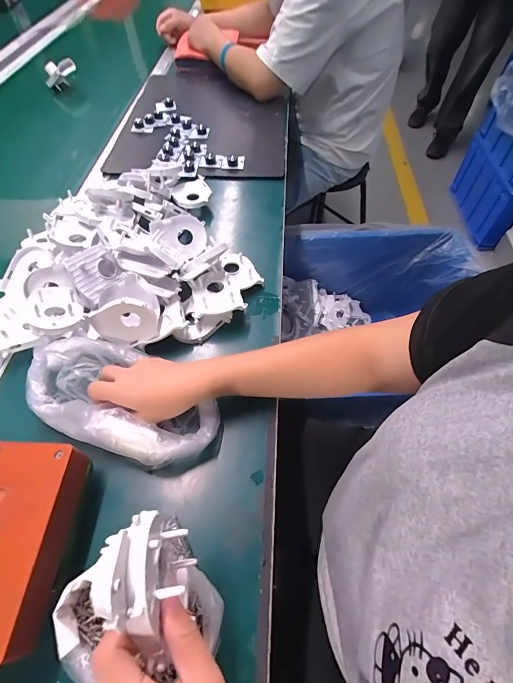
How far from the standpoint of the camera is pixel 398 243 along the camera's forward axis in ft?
2.618

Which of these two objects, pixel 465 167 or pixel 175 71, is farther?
pixel 465 167

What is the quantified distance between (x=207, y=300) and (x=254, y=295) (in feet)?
0.255

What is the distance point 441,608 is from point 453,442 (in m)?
0.098

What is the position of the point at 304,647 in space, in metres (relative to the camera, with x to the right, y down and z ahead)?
(0.060, 0.381, 0.425)

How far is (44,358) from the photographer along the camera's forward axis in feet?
1.318

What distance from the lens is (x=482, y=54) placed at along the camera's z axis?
1.148 meters

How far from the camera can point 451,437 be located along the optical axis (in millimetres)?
232

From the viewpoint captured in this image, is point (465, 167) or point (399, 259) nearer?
point (399, 259)

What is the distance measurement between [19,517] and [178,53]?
113.5 centimetres

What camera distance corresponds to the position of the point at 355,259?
83.2cm

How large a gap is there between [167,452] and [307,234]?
60.8 cm

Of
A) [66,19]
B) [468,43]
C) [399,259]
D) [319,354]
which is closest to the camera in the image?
[319,354]

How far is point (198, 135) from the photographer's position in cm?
73.1

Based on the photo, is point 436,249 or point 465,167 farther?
point 465,167

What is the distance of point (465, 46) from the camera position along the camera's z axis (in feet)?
3.319

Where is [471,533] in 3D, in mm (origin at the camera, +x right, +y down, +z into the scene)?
(136, 121, 216)

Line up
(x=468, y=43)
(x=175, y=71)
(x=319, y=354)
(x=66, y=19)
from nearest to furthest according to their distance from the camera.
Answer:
(x=319, y=354)
(x=175, y=71)
(x=468, y=43)
(x=66, y=19)

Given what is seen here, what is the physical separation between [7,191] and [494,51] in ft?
5.150

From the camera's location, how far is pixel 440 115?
4.811 feet

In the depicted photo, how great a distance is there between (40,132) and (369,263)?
2.657 ft

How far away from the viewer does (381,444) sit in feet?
0.965

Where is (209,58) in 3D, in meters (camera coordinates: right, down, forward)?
(-0.123, -0.732, 0.884)
